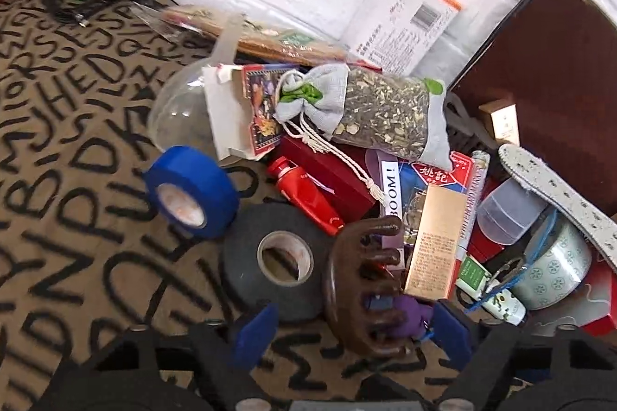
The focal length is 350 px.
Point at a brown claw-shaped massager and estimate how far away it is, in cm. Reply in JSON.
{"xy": [357, 275], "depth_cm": 19.7}
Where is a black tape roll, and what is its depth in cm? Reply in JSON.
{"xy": [261, 227], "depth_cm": 19.9}
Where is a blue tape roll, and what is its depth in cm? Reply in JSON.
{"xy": [194, 193], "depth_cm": 15.7}
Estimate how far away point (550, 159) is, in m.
0.331
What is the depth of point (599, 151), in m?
0.303
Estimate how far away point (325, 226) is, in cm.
21.9
